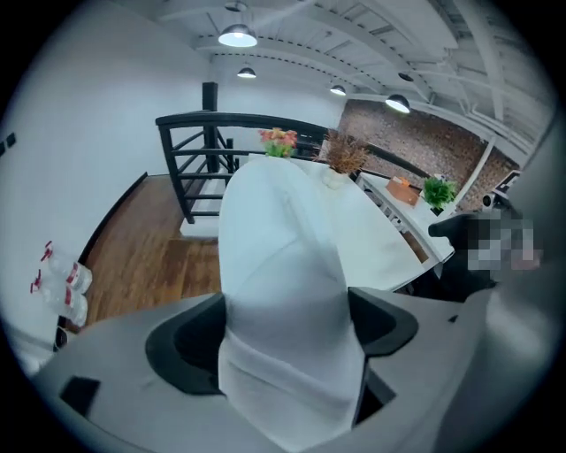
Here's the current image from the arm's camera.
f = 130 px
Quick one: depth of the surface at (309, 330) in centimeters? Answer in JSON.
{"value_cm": 6.9}
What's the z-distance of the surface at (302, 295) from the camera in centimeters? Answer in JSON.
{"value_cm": 7.3}
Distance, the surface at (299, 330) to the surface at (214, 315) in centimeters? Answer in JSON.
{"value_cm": 5.2}
